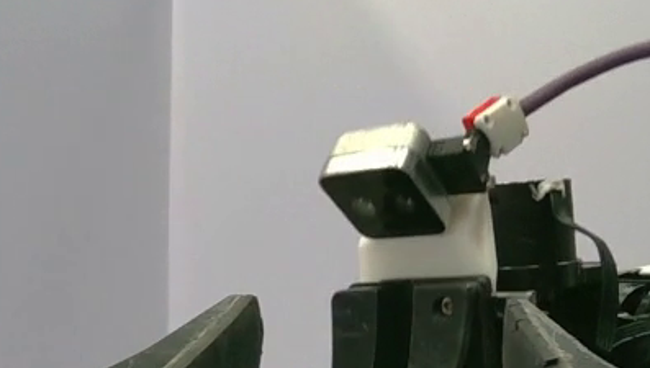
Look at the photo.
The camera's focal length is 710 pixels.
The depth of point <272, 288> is 39.8 in.
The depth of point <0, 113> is 33.6 in.
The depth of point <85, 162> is 37.8 in.
